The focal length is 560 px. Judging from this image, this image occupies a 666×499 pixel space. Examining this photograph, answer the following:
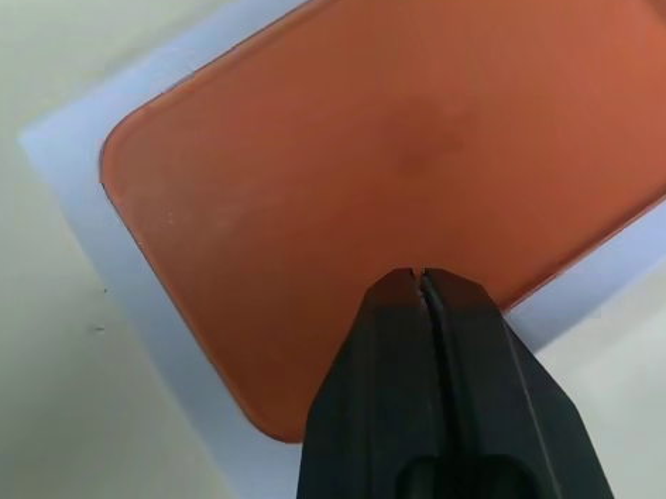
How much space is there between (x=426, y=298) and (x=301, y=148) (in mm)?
42

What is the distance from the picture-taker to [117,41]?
0.496ft

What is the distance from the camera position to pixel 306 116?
108 millimetres

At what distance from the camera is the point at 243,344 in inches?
3.88

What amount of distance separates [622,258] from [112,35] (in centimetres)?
13.7

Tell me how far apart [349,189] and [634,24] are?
0.068m

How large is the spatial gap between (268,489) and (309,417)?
47 millimetres

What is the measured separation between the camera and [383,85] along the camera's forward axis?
0.354 ft

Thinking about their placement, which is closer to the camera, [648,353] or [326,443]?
[326,443]

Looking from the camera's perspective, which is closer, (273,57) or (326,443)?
(326,443)

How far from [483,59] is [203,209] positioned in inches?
2.41

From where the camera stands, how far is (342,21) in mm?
113

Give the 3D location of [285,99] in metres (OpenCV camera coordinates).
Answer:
(-0.009, -0.029, 0.109)

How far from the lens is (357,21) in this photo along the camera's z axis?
4.41 inches

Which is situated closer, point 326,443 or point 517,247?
point 326,443

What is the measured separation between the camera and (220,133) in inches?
4.25

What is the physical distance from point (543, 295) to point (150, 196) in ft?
0.248

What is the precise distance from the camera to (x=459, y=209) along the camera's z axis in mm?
101

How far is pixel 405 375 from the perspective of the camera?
0.065m

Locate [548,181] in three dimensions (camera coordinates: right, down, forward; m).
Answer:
(0.040, -0.013, 0.102)

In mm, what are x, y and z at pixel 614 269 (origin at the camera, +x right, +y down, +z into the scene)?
(53, 4, 101)
